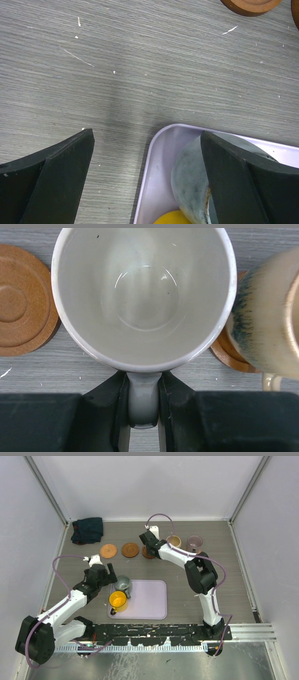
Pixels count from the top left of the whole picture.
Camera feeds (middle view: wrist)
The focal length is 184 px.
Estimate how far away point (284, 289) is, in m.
0.105
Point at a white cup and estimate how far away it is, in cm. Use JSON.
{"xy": [143, 293], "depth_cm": 14.4}
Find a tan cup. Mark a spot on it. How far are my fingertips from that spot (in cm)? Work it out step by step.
Where the fingertips would meet: pixel (144, 364), depth ≈ 14.9 cm
Tan cup: pixel (273, 321), depth ≈ 11.0 cm
Ahead = object depth − fingertip depth = 11.0 − 14.9 = -3.9 cm
Right of the fingertips ≈ 7.9 cm
Down from the fingertips ≈ -3.0 cm
Straight-line distance = √(ahead² + right² + down²) = √((-3.9)² + 7.9² + (-3.0)²) = 9.3 cm
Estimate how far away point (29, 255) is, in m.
0.175
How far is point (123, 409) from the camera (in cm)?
9.3
